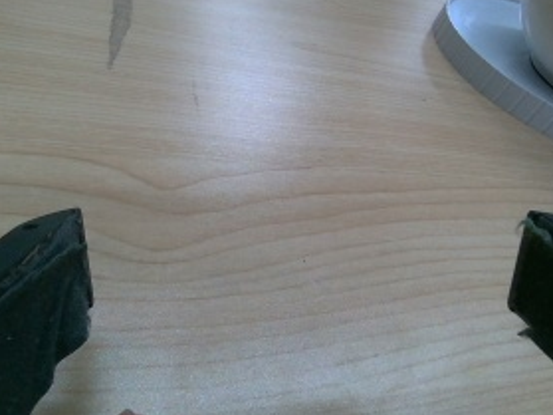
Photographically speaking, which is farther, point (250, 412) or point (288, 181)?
point (288, 181)

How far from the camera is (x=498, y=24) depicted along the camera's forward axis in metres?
0.309

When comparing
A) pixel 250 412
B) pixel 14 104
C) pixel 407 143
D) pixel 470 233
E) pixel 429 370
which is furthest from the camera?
pixel 407 143

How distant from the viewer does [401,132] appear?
0.207 meters

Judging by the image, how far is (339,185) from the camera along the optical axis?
6.67 inches

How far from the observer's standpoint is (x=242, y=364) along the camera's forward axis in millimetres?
113

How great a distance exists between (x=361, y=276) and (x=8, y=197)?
0.113 meters

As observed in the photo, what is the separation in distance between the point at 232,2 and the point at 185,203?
15.3 centimetres

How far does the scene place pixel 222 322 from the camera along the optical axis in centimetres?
11.9

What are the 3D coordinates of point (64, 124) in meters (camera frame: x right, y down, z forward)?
(-0.075, -0.030, 0.149)

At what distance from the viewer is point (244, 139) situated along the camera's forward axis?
0.171 meters

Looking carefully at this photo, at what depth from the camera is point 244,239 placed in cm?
14.0

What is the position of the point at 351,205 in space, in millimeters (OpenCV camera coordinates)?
(28, -1, 164)

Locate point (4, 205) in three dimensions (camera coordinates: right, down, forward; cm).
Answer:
(-8.0, -0.1, 12.2)

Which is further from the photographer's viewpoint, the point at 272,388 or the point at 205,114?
the point at 205,114

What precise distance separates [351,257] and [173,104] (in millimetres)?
93

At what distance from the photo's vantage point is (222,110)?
17.9 centimetres

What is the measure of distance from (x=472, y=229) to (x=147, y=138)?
0.432 ft

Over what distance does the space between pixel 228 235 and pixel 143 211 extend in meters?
0.028

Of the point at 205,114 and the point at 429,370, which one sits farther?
the point at 205,114

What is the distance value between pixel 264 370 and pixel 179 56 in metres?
0.145

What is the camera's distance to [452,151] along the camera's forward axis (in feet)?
0.682

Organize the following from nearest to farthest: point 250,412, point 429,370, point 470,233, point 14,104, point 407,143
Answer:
point 250,412 < point 429,370 < point 14,104 < point 470,233 < point 407,143
